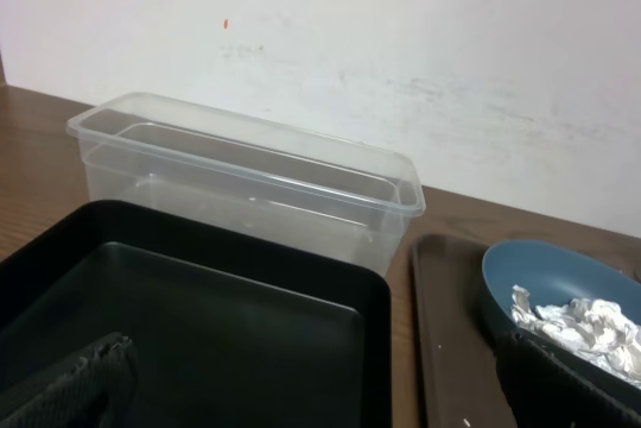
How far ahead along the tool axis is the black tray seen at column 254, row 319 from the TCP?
17.4 cm
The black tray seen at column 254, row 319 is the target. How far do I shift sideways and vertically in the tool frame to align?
4.8 cm left, 14.2 cm down
